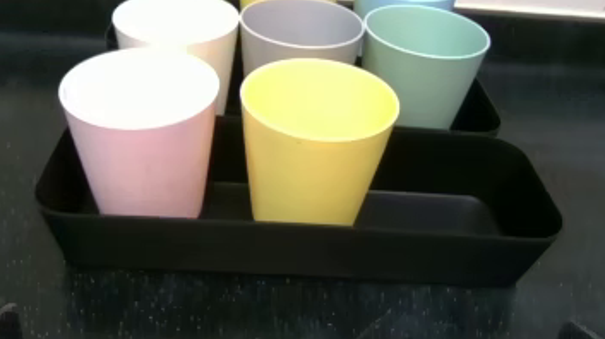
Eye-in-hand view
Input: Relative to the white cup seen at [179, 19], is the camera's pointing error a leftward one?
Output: no
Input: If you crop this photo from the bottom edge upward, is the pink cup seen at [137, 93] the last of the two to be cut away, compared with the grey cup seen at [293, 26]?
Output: no
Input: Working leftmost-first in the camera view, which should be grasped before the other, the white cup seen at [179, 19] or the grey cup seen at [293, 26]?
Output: the white cup
